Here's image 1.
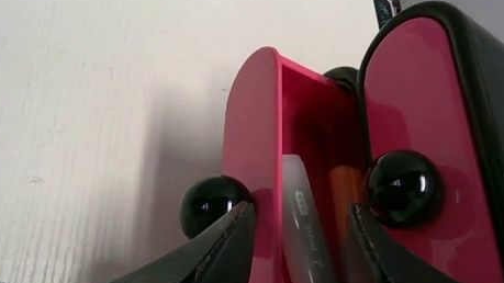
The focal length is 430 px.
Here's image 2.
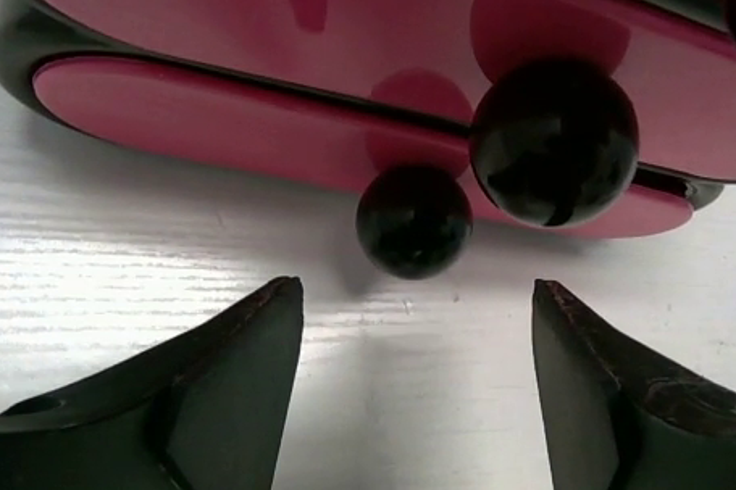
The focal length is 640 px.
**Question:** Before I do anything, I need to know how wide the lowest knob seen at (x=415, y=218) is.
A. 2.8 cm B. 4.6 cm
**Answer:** A.

